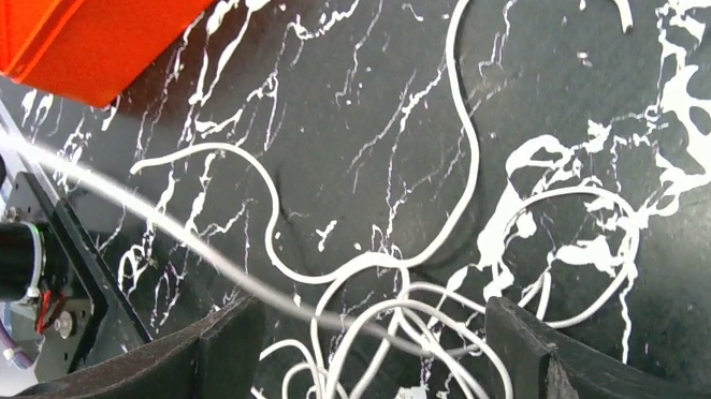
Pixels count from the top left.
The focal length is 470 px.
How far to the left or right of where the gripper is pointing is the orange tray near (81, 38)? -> 179 millimetres to the left
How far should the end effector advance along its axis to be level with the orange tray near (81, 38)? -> approx. 197 millimetres
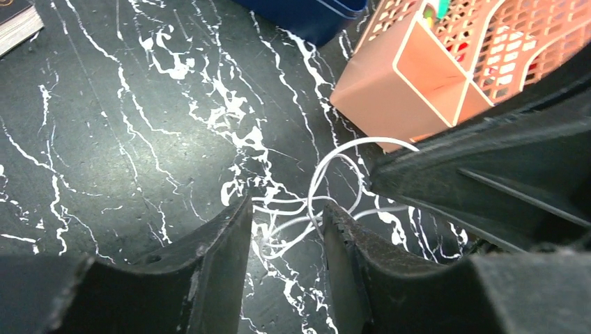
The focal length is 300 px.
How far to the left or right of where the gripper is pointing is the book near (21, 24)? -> 166 millimetres to the left
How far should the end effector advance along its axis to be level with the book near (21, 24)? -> approx. 107 millimetres
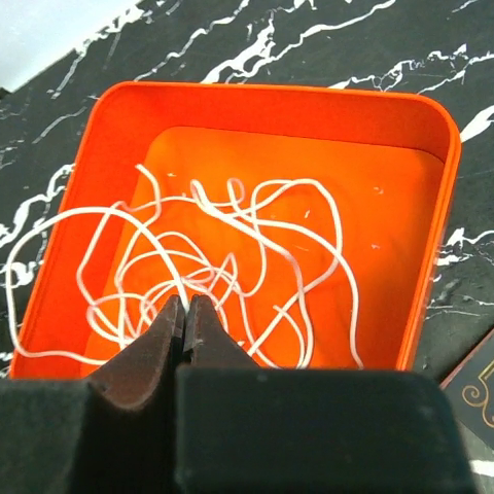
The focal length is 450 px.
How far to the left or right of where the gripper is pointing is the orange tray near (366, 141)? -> 89 millimetres to the right
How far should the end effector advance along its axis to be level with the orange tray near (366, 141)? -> approx. 107 millimetres
